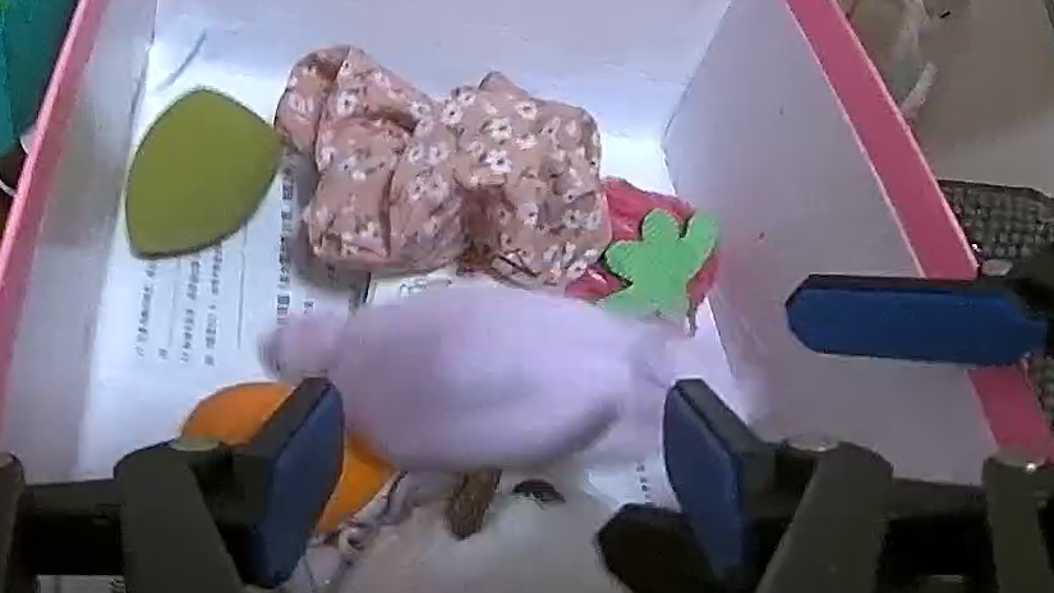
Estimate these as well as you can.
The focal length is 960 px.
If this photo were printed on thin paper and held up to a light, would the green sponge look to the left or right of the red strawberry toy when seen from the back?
Right
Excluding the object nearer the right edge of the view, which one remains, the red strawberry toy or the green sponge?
The green sponge
